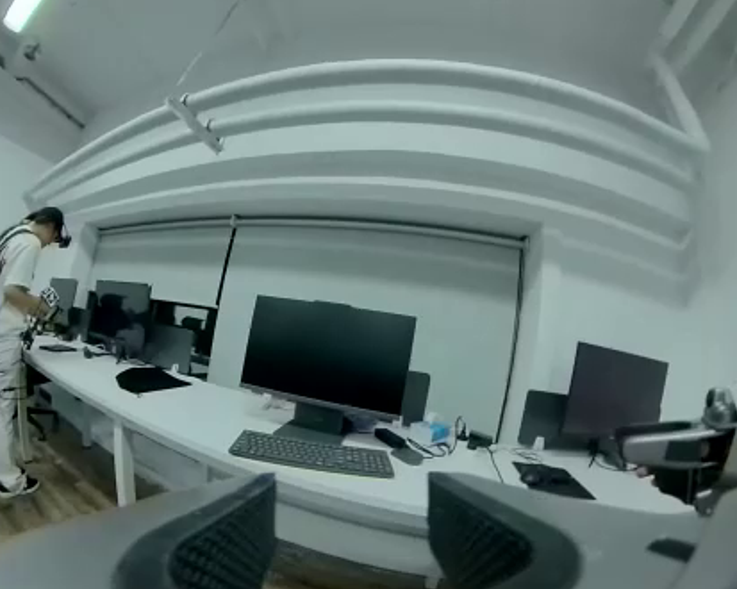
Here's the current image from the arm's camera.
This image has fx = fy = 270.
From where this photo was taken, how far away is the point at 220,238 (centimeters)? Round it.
172 cm
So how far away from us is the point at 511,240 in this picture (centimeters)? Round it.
140 cm
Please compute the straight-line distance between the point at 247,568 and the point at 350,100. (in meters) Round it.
1.37 m
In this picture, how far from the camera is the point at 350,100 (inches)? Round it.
42 in
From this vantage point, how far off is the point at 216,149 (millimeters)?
1312 mm
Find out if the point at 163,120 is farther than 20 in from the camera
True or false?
true
